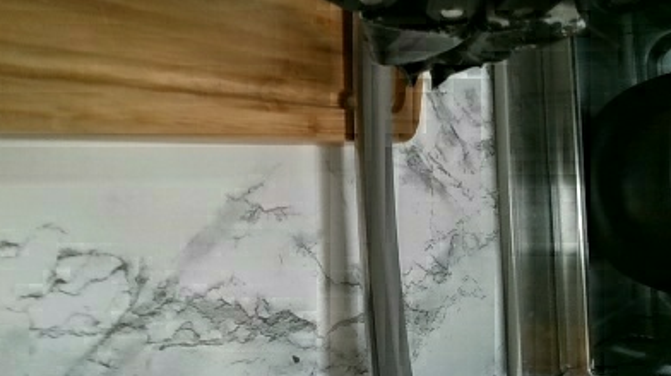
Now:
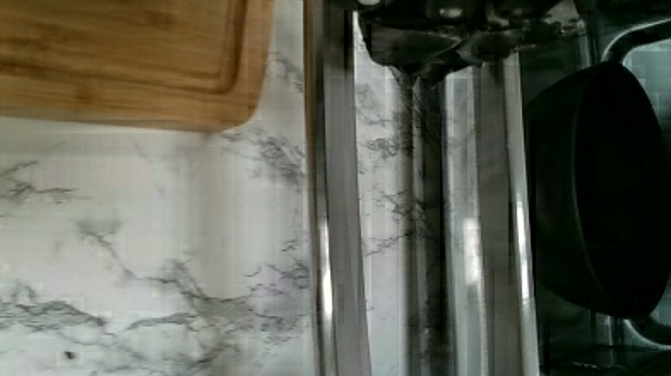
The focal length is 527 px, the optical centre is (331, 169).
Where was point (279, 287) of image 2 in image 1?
[424, 284]
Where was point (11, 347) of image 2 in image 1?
[256, 356]
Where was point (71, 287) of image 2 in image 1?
[292, 297]
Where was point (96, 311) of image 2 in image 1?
[310, 317]
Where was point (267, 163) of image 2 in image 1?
[411, 170]
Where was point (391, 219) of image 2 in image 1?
[493, 214]
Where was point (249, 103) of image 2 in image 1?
[412, 119]
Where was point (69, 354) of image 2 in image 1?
[295, 359]
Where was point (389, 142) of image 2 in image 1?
[489, 143]
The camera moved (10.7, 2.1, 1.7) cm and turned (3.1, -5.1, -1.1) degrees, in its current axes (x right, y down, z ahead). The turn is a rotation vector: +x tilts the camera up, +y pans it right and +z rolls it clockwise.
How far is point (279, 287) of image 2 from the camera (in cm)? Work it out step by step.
In image 1: (424, 284)
Lens distortion: small
With the camera's turn undone = (424, 284) rotated by (-3.1, 5.1, 1.1) degrees = (472, 319)
Disparity in x = 472 - 279 = 193 px
Pixels from centre = 472 - 331 = 141 px
Depth = (focal length · move right - pixels from centre · move ahead) / disparity = (527 · 10.7 - 141 · 1.7) / 193 = (5638.9 - 239.7) / 193 = 5399.2 / 193 = 28.0 cm
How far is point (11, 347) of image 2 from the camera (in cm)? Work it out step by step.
In image 1: (256, 356)
Lens distortion: small
With the camera's turn undone = (256, 356) rotated by (-3.1, 5.1, 1.1) degrees = (298, 386)
Disparity in x = 298 - 11 = 287 px
Pixels from centre = 298 - 331 = -33 px
Depth = (focal length · move right - pixels from centre · move ahead) / disparity = (527 · 10.7 - (-33) · 1.7) / 287 = (5638.9 - (-56.1)) / 287 = 5695 / 287 = 19.8 cm
